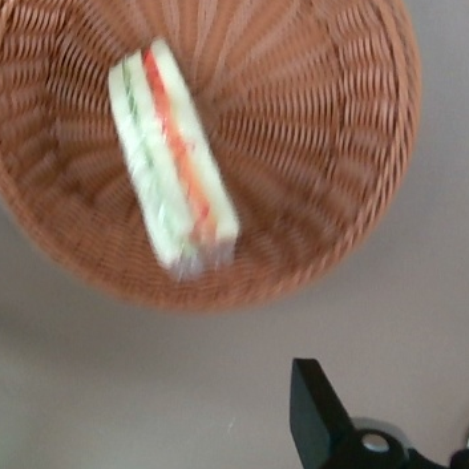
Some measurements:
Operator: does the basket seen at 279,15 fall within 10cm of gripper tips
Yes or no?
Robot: no
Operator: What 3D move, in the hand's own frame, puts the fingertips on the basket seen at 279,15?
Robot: 8.1cm right, then 14.6cm up, then 21.6cm forward
